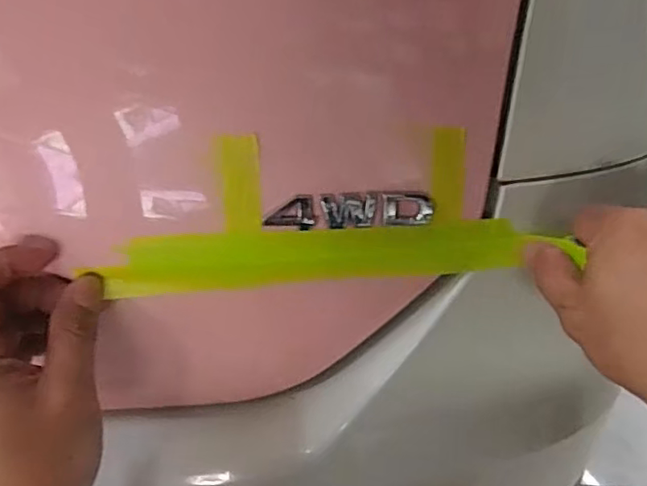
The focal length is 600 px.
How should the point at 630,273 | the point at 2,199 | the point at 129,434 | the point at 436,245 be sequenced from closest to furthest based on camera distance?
the point at 630,273, the point at 436,245, the point at 129,434, the point at 2,199

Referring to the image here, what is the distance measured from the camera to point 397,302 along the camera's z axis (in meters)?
0.346

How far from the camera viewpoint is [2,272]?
0.880 feet

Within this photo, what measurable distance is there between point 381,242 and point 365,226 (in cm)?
1.3

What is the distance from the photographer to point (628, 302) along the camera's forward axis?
0.247 metres

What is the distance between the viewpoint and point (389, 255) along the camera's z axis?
0.314m

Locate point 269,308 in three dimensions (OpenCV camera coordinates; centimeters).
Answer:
(-3.2, 3.8, 34.8)

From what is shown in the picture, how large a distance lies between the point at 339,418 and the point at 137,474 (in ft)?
0.406

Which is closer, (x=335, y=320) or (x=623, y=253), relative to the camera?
(x=623, y=253)

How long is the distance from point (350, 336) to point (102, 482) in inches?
6.55

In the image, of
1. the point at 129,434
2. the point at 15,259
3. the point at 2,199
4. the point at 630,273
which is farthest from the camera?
the point at 2,199

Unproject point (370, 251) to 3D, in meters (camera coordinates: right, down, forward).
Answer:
(0.025, 0.004, 0.312)

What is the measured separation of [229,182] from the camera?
0.964 feet

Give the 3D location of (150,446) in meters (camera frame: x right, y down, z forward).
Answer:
(-0.103, 0.120, 0.353)

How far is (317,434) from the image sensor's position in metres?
0.357

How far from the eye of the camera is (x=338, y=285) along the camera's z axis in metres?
0.347

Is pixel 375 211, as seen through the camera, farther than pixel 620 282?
Yes

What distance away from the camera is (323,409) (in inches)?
14.24

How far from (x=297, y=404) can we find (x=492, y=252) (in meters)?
0.150

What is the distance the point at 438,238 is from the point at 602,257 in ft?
0.269

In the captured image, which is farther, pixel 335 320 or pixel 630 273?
pixel 335 320

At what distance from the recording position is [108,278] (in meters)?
0.305

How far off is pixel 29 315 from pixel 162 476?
127mm
